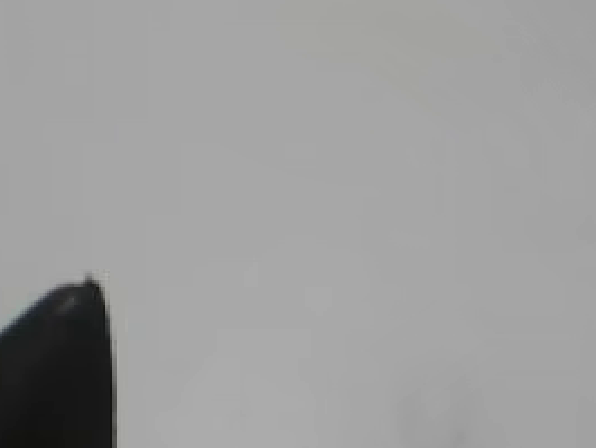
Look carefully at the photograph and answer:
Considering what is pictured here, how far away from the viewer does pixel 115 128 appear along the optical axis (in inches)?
16.33

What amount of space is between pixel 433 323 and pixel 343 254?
3.9 centimetres

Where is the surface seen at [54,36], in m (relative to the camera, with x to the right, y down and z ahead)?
(-0.097, -0.075, 0.442)

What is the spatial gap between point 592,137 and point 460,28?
72mm

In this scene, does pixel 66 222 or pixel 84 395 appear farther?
pixel 66 222

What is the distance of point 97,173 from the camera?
15.89 inches

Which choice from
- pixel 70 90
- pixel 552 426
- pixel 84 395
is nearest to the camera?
pixel 84 395

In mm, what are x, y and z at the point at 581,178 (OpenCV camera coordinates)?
(102, -16, 391)

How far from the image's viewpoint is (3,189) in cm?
40.2

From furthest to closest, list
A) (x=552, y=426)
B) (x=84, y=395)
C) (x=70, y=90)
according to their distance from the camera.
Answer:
(x=70, y=90), (x=552, y=426), (x=84, y=395)

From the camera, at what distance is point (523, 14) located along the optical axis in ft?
1.430

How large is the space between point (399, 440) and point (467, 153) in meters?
0.110

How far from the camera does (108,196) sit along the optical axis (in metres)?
0.399

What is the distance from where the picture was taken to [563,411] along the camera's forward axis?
347 mm

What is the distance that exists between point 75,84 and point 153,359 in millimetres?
122

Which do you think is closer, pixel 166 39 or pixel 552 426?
pixel 552 426

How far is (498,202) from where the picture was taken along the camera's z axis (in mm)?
388

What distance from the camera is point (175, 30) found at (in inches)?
17.33

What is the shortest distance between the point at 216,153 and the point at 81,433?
295 millimetres

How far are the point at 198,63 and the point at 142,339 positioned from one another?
0.385ft

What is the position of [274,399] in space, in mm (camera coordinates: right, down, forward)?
(-7, 54, 355)

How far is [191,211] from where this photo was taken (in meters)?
0.393
